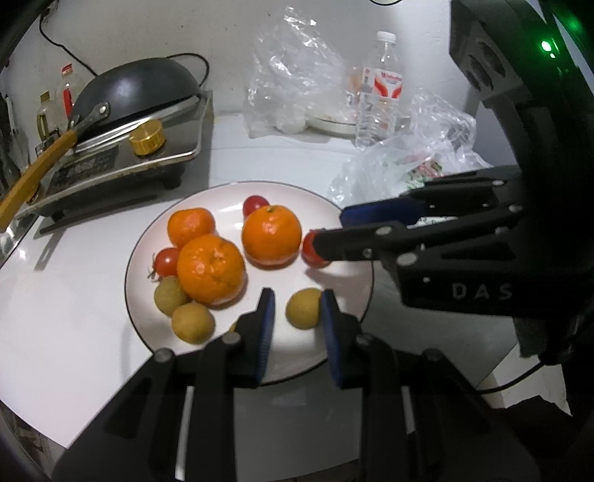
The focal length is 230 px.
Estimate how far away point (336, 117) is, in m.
0.379
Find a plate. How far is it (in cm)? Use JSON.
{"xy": [356, 297], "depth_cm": 13.7}
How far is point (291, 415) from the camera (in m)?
0.102
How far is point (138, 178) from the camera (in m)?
0.213
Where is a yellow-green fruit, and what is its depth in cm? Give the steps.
Pixel: (303, 309)
Edge pixels: (301, 330), (304, 288)
Span in the image = √((304 − 301)² + (330 − 288)²) = 42 px
True span ≈ 2.5 cm
Distance from the camera = focal length × true span ÷ span in the image = 230 × 2.5 ÷ 42 = 13.7 cm
